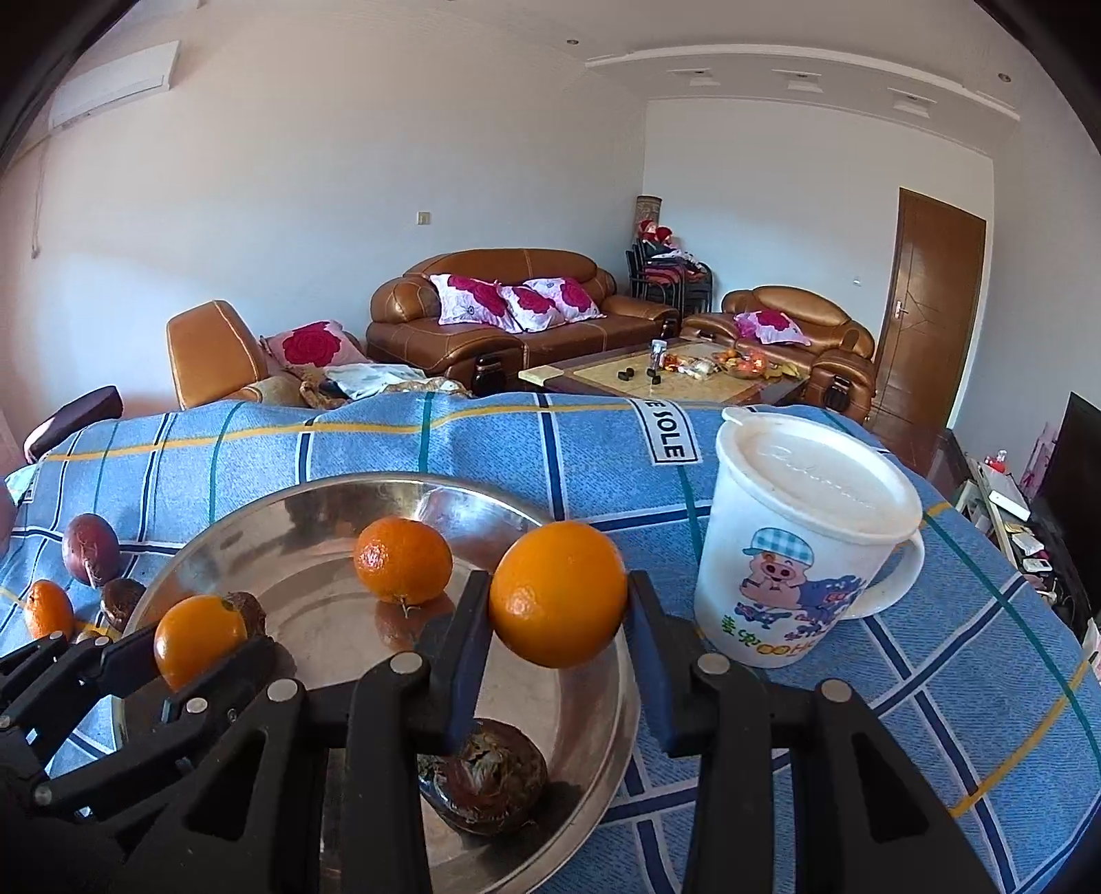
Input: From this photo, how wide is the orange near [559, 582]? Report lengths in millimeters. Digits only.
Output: 34
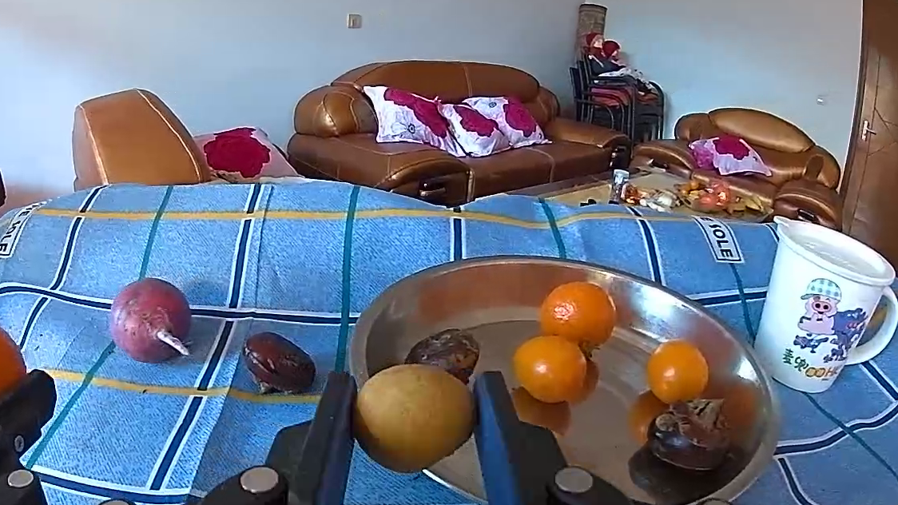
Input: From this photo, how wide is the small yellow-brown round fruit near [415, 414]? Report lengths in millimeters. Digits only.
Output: 28
